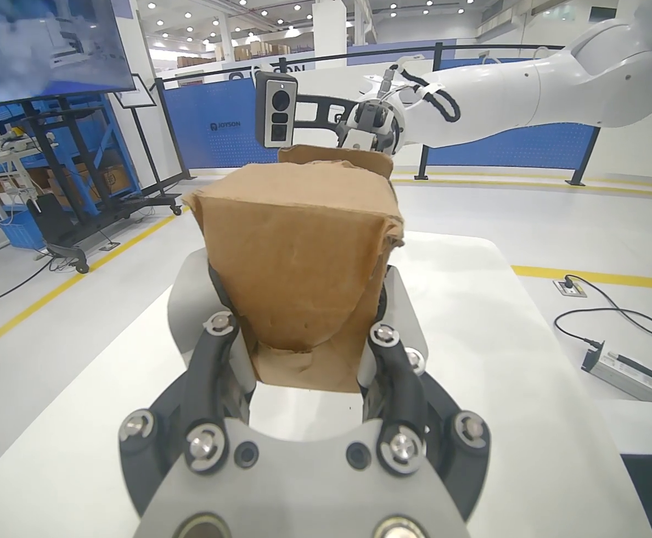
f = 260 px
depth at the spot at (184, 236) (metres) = 1.94
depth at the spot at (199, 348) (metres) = 0.08
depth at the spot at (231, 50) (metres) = 4.54
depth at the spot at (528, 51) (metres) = 2.16
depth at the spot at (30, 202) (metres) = 1.48
